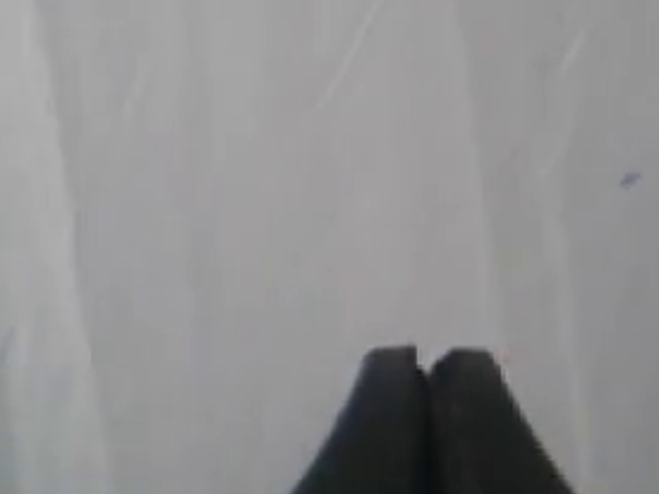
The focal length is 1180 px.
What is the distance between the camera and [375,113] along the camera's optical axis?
39.6 cm

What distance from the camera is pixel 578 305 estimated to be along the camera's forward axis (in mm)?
408

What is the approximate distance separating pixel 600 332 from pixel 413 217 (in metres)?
0.077

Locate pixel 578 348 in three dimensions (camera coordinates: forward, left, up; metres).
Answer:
(0.412, -0.087, -0.035)

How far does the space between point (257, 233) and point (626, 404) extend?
143 mm

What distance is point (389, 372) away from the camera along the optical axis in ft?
0.369

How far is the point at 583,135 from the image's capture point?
39.3 cm

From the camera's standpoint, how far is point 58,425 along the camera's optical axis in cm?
43.2

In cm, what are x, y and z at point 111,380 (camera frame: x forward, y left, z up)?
(42.6, 7.5, -4.5)

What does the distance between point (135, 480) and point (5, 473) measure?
4.6cm

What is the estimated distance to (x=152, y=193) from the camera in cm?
40.9

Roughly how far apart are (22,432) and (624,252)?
0.219 metres

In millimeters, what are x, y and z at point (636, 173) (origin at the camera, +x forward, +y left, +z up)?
(395, -104, 25)

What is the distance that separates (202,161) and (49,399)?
0.329ft

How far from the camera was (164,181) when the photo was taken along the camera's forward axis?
0.408 m

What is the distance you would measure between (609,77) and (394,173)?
80 mm

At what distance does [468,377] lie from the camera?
10.9 cm

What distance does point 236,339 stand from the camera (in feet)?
1.375
